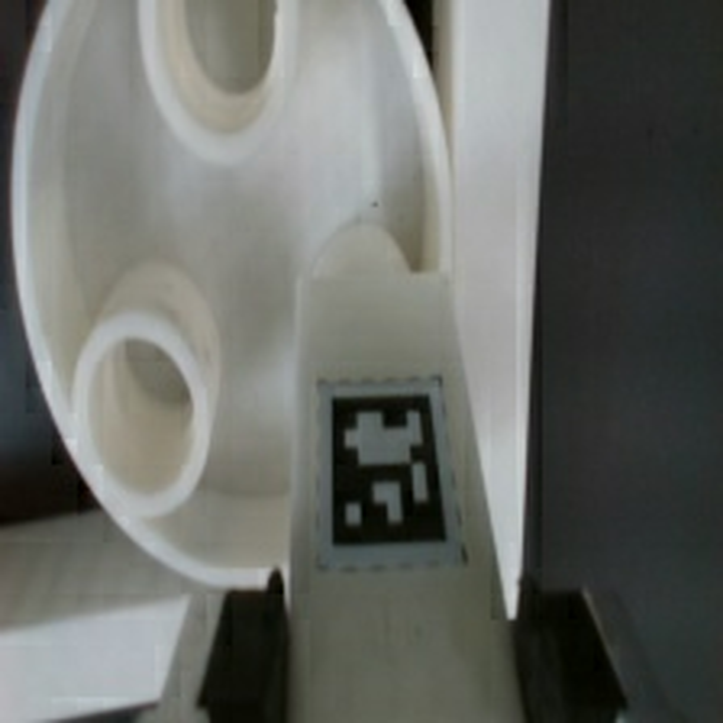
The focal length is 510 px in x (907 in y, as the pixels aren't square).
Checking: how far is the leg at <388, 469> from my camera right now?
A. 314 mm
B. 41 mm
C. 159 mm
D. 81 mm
D
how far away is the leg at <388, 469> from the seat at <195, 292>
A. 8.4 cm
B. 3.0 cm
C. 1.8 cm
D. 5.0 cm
A
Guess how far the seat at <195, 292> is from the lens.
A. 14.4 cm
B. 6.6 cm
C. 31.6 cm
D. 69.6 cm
A
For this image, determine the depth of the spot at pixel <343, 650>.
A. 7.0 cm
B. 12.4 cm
A
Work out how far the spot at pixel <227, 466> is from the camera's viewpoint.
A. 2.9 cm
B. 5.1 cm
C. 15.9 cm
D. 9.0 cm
C
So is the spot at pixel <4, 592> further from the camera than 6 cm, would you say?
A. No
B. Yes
B
